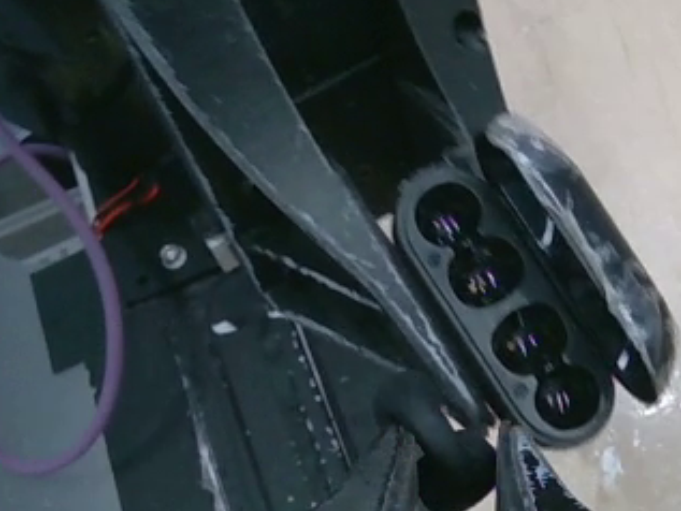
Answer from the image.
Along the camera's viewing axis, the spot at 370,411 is 41.0 cm out.
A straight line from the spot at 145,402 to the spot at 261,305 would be 7.6 cm long.
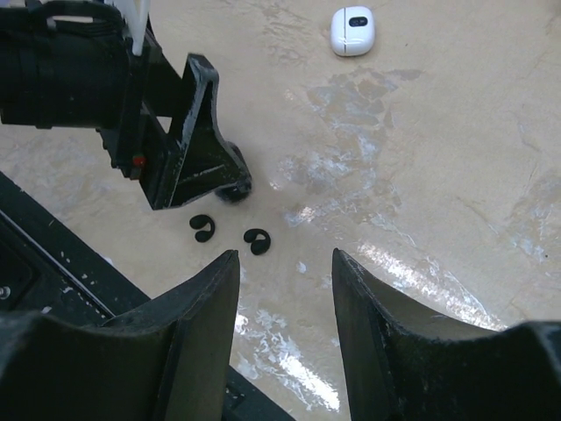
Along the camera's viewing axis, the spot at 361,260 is 30.7 cm out.
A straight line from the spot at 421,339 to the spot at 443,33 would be 39.2 cm long.
